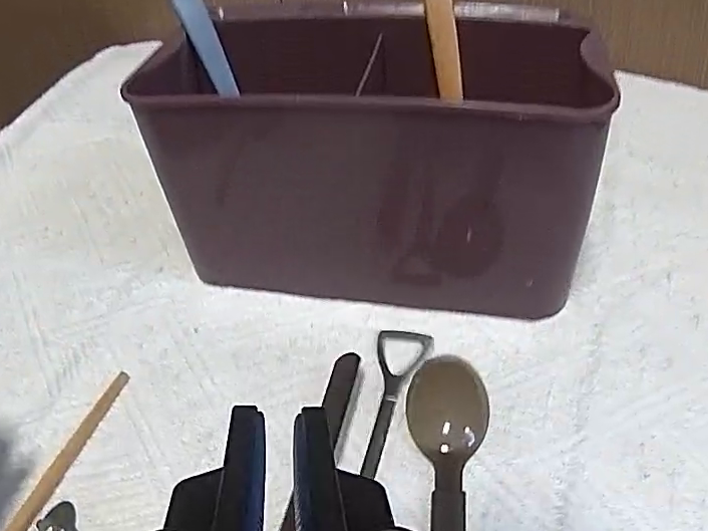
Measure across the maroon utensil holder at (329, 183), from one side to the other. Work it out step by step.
True span: about 13.3 cm
Opposite edges: (350, 298), (379, 3)
Apparent span = sqrt((379 - 350)^2 + (298 - 3)^2) = 296 px
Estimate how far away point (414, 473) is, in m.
0.21
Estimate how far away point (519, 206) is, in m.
0.21
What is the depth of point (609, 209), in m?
0.29
